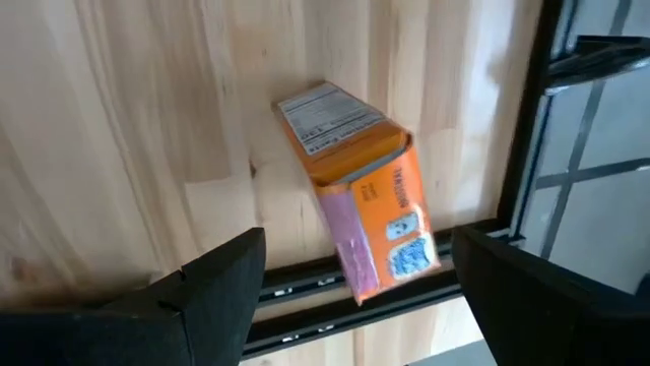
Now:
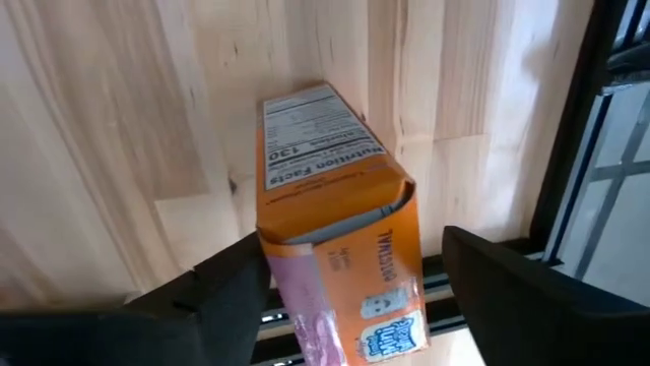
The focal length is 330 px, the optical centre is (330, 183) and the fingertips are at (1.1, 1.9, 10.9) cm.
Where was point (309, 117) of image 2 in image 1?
[322, 107]
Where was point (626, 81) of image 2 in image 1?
[562, 84]
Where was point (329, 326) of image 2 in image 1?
[366, 249]
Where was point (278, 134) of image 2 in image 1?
[302, 123]
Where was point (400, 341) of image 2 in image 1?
[417, 259]
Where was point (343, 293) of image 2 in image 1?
[373, 219]
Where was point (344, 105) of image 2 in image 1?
[348, 95]
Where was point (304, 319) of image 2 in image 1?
[347, 244]
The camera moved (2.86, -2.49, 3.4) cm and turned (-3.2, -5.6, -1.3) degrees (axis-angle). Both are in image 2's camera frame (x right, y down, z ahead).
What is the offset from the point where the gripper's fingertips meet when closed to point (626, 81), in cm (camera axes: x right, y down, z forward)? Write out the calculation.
Match in image 1: (562, 84)
Lens distortion: small
Without the rotation = (562, 84) rotated by (3.2, 5.6, 1.3) degrees = (622, 61)
Shift in y = 61 - 81 = -20 px
Pixels from centre = 61 - 183 = -122 px
Depth = (focal length * move down - pixels from centre * move ahead) / shift = (330 * (-2.49) - (-122) * 3.4) / (-20) = (-821.7 - (-414.8)) / (-20) = -406.9 / (-20) = 20.3 cm
Right of the camera ≈ 18.4 cm
Down from the camera ≈ -6.3 cm
Offset = (right, down, depth) - fingertips = (18.4, -6.3, 20.3) - (1.1, 1.9, 10.9) = (17.3, -8.2, 9.4) cm
Between the fingers? no
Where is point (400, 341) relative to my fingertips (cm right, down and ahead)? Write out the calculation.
Match in image 1: (417, 259)
Lens distortion: small
Without the rotation = (417, 259) rotated by (3.2, 5.6, 1.3) degrees = (450, 244)
Shift in y = 244 - 341 = -97 px
Pixels from centre = 244 - 183 = 61 px
Depth = (focal length * move down - pixels from centre * move ahead) / shift = (330 * (-2.49) - 61 * 3.4) / (-97) = (-821.7 - 207.4) / (-97) = -1029.1 / (-97) = 10.6 cm
Right of the camera = (x - centre x) * depth / focal length = (400 - 330) * 10.6 / 330 = 2.2 cm
Down from the camera = (y - centre y) * depth / focal length = (341 - 183) * 10.6 / 330 = 5.1 cm
Offset = (right, down, depth) - fingertips = (2.2, 5.1, 10.6) - (1.1, 1.9, 10.9) = (1.1, 3.2, -0.3) cm
Between the fingers? no
